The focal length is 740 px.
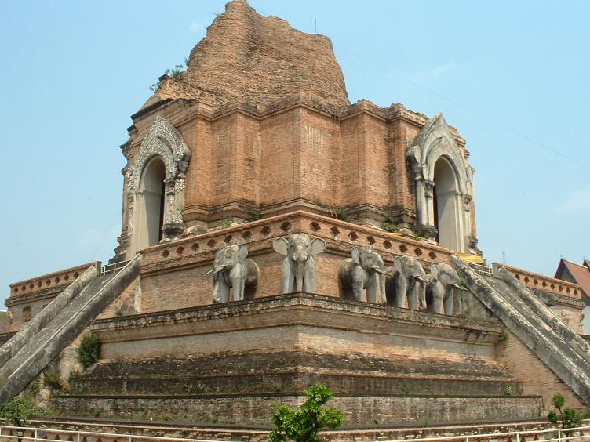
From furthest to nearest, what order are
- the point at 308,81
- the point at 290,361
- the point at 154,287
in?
the point at 308,81, the point at 154,287, the point at 290,361

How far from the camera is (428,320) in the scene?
52.0 ft

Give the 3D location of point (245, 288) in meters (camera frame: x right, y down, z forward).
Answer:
(-1.16, 1.56, 17.26)

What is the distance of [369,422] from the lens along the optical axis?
1258 centimetres

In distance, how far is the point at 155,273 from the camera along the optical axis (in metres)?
19.5

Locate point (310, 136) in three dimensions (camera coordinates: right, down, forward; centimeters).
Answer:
(44, -240, 2108)

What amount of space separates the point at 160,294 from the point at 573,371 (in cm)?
1017

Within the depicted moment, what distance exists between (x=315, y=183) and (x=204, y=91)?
5.75m

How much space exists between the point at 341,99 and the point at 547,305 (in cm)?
946

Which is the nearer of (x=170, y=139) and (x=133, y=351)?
(x=133, y=351)

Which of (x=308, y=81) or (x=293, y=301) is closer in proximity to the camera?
(x=293, y=301)

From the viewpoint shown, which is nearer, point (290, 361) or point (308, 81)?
point (290, 361)

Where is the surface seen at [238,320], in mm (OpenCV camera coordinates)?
(-1092, 1947, 14441)

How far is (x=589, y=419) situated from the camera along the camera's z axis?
14566 mm

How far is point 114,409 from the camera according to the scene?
574 inches

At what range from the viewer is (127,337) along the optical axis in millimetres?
16837

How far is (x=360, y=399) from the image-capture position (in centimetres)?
1257

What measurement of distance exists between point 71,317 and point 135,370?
3.06 metres

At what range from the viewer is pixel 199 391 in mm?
13697

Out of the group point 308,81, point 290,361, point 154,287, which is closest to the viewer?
point 290,361

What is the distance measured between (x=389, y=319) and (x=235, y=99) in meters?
11.0

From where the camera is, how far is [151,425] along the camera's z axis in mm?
12154

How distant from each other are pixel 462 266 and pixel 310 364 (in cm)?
824
